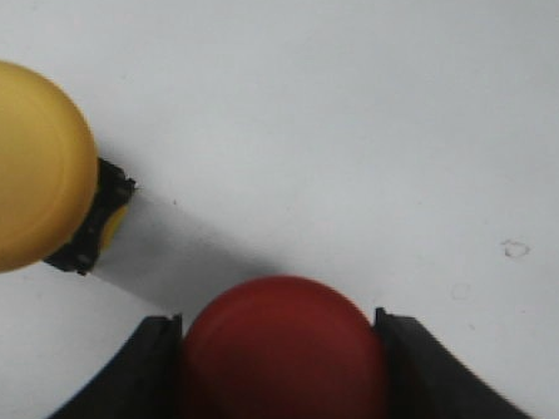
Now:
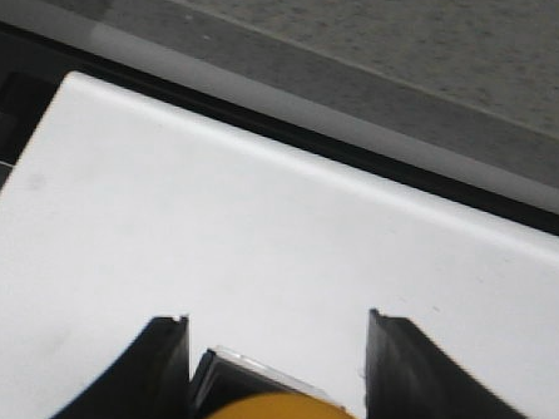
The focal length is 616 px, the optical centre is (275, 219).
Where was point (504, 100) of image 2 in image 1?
out of view
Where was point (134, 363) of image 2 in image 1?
on the gripper
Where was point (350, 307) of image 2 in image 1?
[513, 125]
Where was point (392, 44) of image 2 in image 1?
out of view
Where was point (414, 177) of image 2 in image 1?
out of view
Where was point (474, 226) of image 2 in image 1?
out of view
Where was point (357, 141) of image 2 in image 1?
out of view
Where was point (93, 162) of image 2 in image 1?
out of view
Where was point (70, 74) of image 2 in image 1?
out of view
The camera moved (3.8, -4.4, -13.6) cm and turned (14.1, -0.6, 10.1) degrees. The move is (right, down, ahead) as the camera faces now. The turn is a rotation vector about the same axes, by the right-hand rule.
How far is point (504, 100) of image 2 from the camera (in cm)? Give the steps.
Match in image 1: out of view, so can't triangulate
Estimated depth ≈ 28.7 cm
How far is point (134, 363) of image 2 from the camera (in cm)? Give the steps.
Match in image 1: it moves with the camera, so can't triangulate
Estimated depth ≈ 9.1 cm
